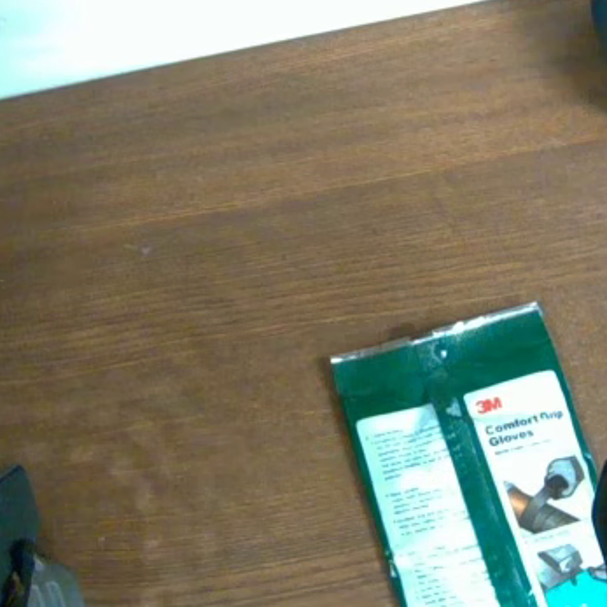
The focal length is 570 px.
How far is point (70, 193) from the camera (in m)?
0.45
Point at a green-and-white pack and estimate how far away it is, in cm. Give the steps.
Location: (478, 473)
Edges: (373, 508), (586, 449)
Apparent span = √((586 - 373)² + (508 - 449)²) = 221 px
Actual span ≈ 13.2 cm
Distance = focal length · actual span / apparent span = 570 · 13.2 / 221 = 34.0 cm
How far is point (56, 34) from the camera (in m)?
0.44
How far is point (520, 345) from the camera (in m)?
0.37
